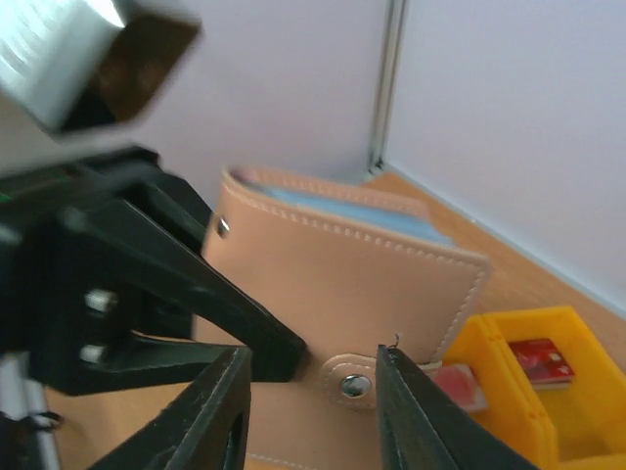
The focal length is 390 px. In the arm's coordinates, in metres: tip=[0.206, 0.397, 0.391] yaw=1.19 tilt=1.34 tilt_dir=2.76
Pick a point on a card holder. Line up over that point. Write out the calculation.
Card holder: at (355, 284)
Where the gripper would land: below the image
Offset right in the image: about 0.012 m
Offset up in the image: about 0.025 m
Image right, in the arm's axes = (cos(yaw), sin(yaw)) = (cos(1.19), sin(1.19)) = (0.372, 0.928)
Image up, in the arm's axes = (-sin(yaw), cos(yaw)) = (-0.928, 0.372)
Move = offset right * image right + offset up * image up = 0.012 * (0.372, 0.928) + 0.025 * (-0.928, 0.372) = (-0.019, 0.020) m
Target = tip + move = (0.206, 0.397) + (-0.019, 0.020) = (0.187, 0.417) m
Length of the move = sqrt((-0.019)^2 + 0.020^2) = 0.028 m
Lined up before moving (within 0.02 m)? 0.028 >= 0.02, so no
